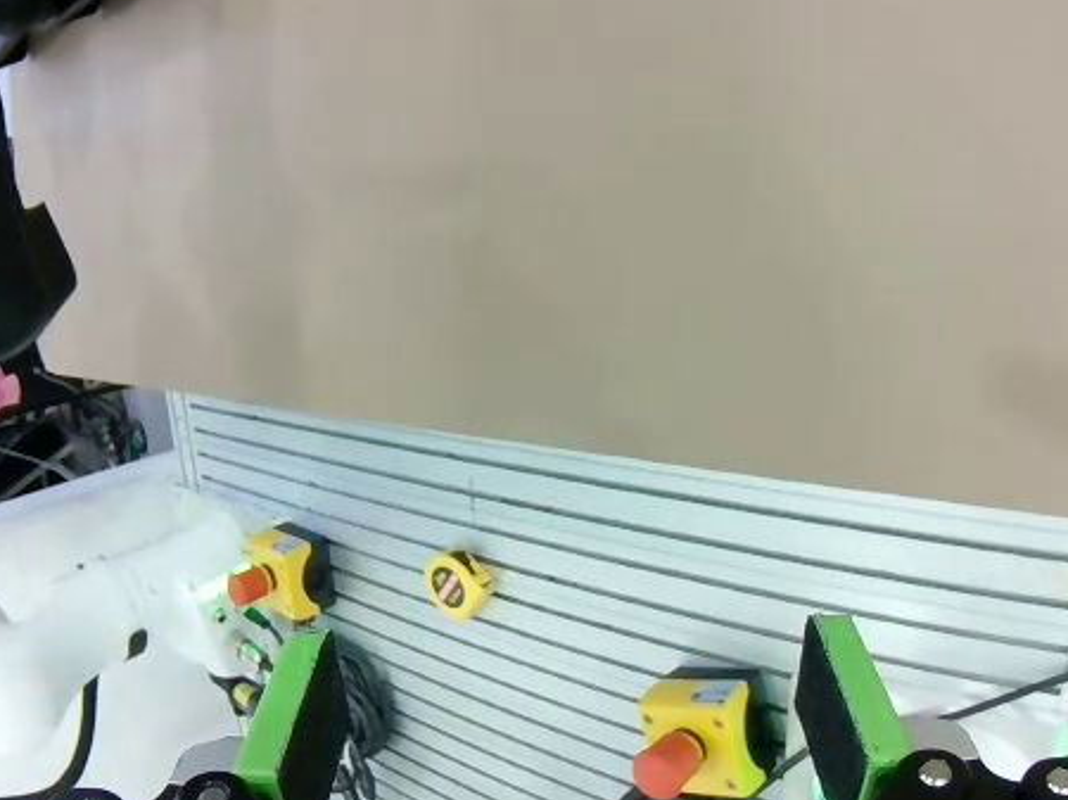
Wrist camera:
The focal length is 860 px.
**Question:** Can I get the width of the yellow tape measure? Round it. Say it as you would aloud.
**Answer:** Six centimetres

